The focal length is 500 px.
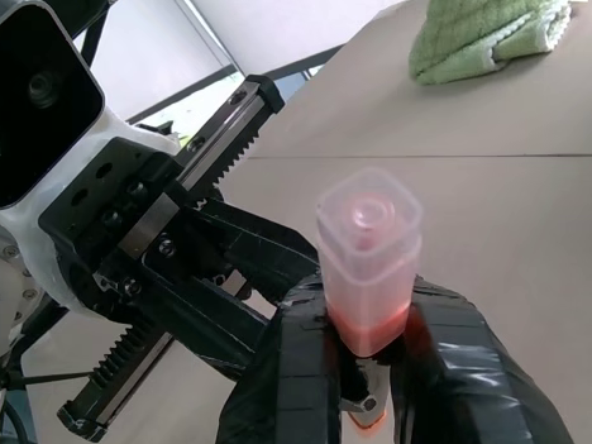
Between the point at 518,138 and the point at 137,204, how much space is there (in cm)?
29.1

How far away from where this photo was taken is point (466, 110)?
1.367 ft

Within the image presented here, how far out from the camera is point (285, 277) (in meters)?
0.120

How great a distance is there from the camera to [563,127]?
32.5cm

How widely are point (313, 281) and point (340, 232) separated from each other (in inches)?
0.93

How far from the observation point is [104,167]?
0.448 ft

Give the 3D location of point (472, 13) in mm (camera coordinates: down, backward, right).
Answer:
(-176, -424, 149)

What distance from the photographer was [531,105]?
36.4 cm

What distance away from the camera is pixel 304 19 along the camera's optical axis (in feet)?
3.435

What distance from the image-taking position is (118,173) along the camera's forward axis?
0.138 meters

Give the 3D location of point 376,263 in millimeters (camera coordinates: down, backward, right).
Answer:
(5, -63, 10)

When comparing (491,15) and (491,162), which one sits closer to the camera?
(491,162)

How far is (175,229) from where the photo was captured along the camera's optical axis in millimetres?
143

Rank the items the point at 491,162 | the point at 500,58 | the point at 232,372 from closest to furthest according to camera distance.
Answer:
the point at 232,372 < the point at 491,162 < the point at 500,58

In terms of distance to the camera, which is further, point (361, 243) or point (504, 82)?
point (504, 82)

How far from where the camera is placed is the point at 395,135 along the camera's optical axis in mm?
462

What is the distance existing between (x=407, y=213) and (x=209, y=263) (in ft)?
0.310

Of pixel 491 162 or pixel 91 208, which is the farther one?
pixel 491 162

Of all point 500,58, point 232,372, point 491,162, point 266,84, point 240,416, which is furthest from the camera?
point 500,58

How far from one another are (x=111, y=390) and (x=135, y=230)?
0.047 meters

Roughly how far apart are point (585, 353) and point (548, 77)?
0.249 metres

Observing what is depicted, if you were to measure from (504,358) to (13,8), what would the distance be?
0.377 feet

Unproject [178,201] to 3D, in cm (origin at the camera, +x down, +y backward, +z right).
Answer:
(-0.5, -14.1, -3.3)
